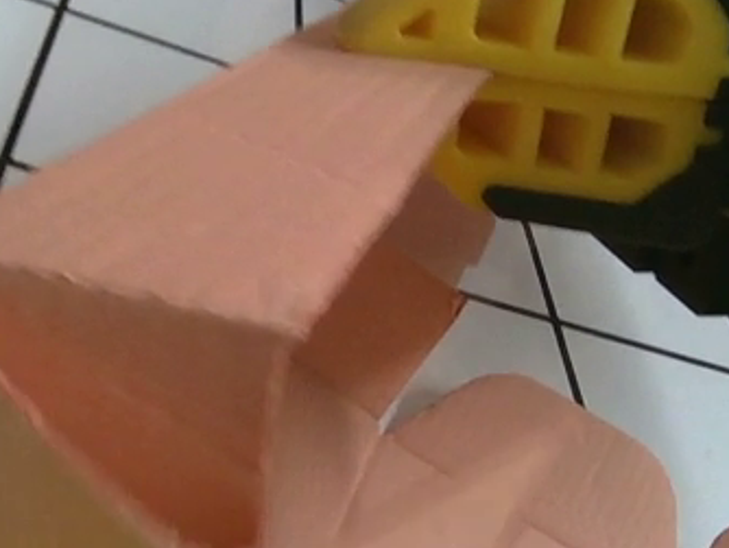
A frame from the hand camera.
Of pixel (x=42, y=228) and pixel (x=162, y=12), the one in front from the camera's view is pixel (x=42, y=228).
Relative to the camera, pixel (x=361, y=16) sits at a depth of 0.154m.
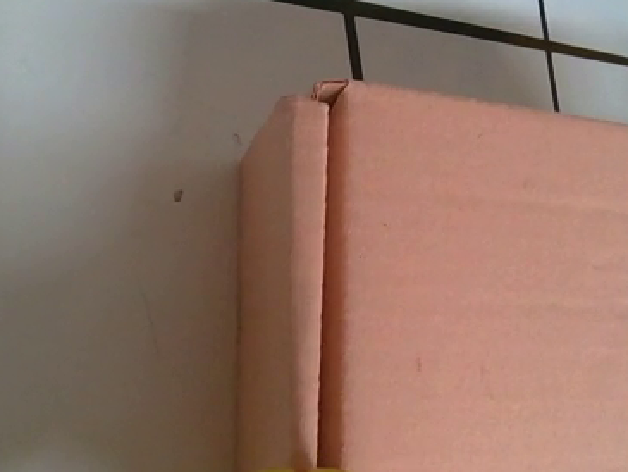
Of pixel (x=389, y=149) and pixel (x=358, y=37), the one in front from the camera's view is pixel (x=389, y=149).
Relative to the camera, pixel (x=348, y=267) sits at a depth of 0.107m.
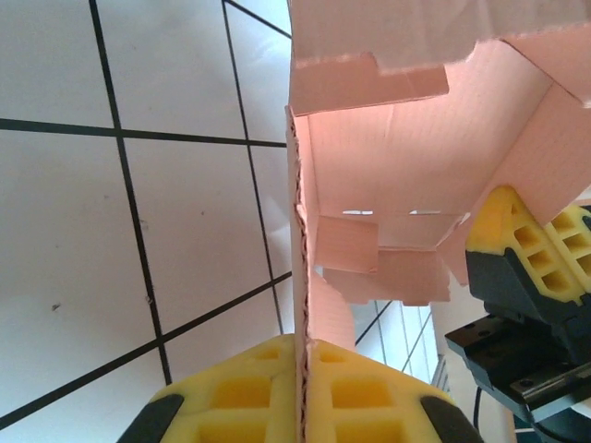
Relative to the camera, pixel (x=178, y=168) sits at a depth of 0.197m.
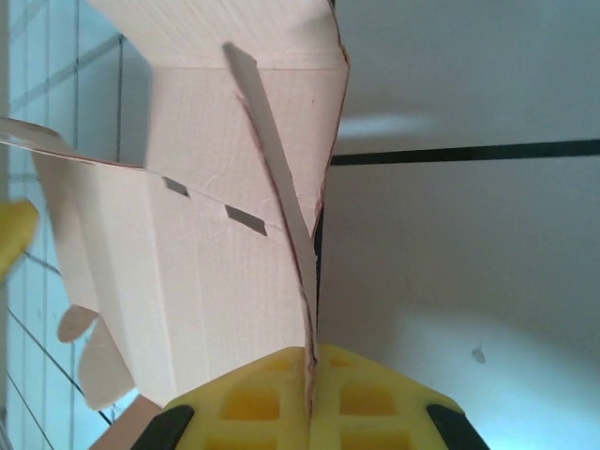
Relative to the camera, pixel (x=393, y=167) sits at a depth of 0.125m.
